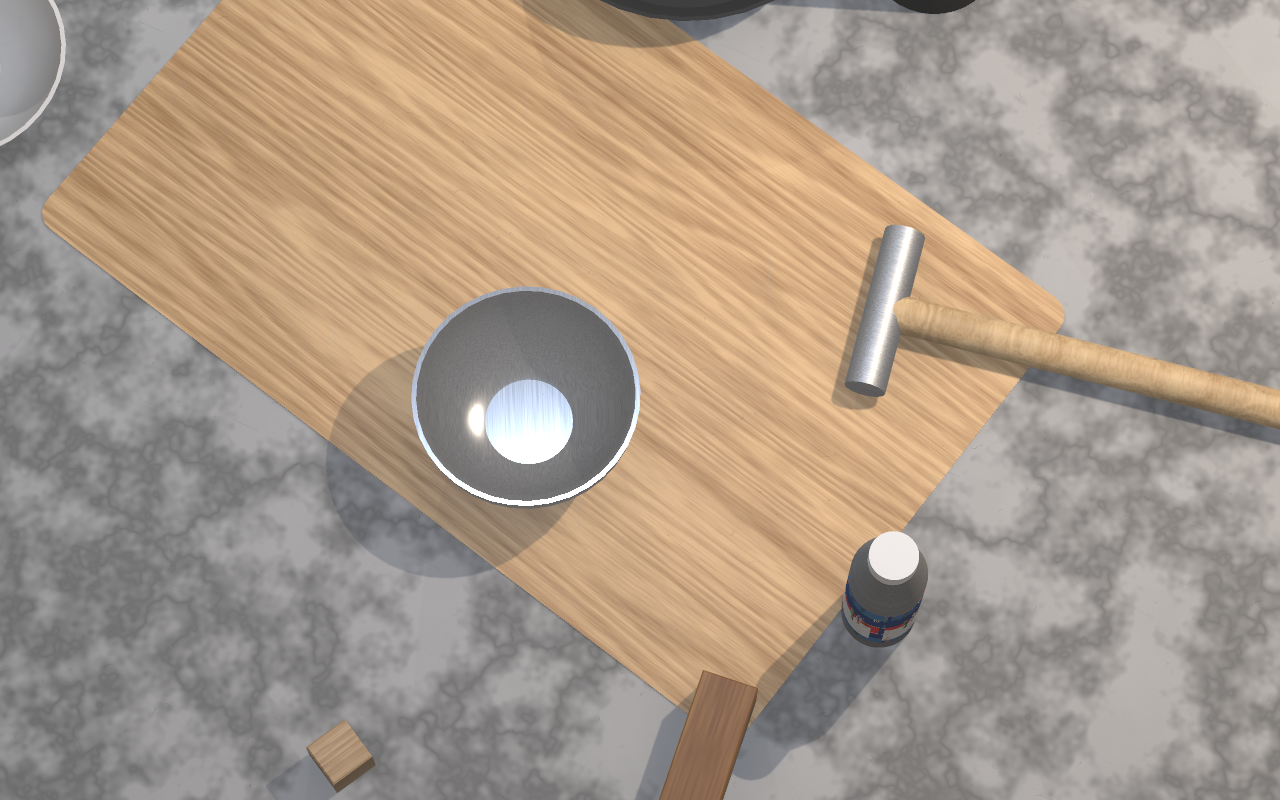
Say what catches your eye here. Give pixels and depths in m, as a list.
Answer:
- hammer (1025,345): 2.230 m
- bowl (526,397): 2.242 m

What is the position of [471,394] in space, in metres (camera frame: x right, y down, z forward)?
(-0.109, -0.004, 2.239)

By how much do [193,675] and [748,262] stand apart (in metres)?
0.45

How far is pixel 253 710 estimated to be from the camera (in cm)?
218.9

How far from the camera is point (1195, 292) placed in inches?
89.26

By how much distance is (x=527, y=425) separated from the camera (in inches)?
88.06

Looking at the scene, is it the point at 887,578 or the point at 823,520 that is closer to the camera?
the point at 887,578

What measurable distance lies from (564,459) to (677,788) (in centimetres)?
23.4

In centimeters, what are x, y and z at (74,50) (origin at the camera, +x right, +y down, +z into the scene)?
(-37.8, -23.3, 231.8)

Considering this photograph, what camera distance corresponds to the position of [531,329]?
2234mm

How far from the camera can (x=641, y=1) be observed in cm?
231.8

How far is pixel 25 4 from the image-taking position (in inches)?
90.70

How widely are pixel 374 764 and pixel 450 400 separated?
0.24 metres

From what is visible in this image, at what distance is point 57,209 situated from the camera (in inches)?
89.93

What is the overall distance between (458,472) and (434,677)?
0.13 m

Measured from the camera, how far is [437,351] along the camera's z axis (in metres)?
2.21

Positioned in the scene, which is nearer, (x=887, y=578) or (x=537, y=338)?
(x=887, y=578)
